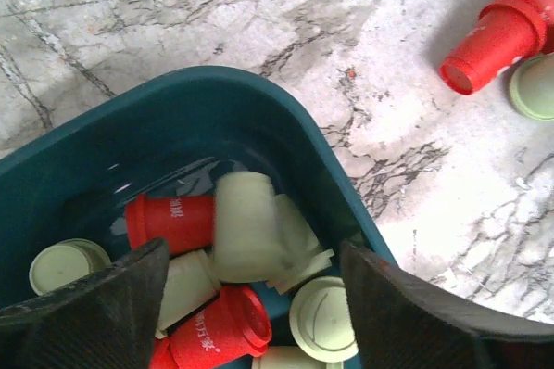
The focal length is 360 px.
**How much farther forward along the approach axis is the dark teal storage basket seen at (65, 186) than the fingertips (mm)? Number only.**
36

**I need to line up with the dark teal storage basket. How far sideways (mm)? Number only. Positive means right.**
-87

